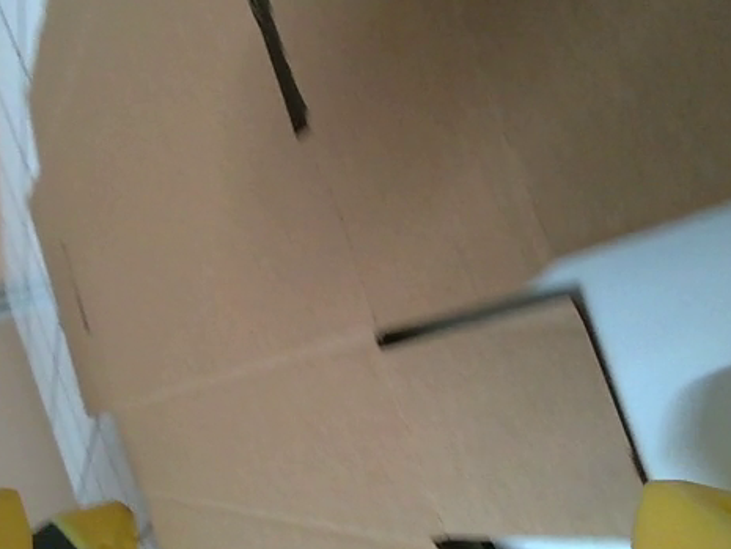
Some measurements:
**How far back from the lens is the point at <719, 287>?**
I'd estimate 9.1 cm.

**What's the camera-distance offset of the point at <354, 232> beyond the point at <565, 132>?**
The point at <354, 232> sits 5.1 cm further back.

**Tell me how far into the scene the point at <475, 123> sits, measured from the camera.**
I'd say 11.9 cm.

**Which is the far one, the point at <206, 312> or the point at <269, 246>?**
It's the point at <206, 312>.

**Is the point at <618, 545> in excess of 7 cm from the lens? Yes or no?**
Yes

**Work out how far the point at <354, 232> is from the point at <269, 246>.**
Just about 4.5 cm.

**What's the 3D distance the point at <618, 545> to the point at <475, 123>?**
roughly 8.1 cm

